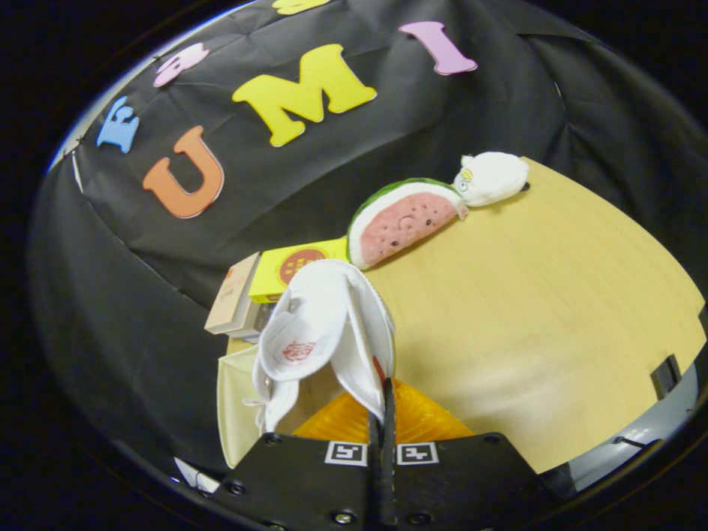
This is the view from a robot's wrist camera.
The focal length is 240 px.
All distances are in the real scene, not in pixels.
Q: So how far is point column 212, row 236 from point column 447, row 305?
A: 78.9 cm
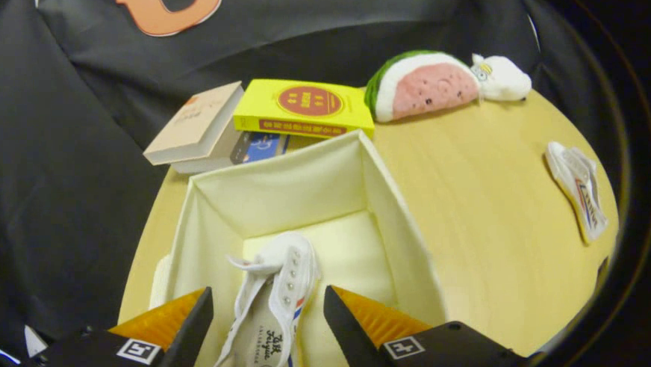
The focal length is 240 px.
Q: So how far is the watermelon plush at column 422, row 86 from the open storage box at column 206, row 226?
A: 46.3 cm
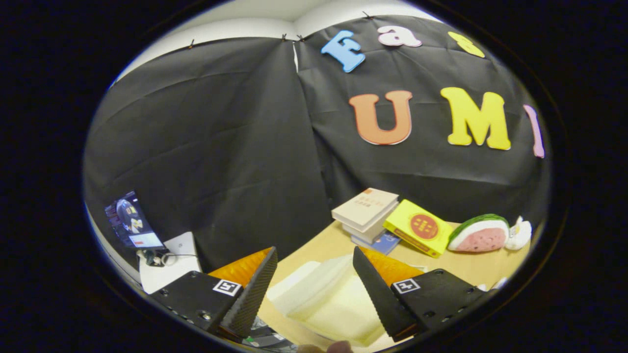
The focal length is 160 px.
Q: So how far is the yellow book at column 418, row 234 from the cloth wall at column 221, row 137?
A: 90.7 cm
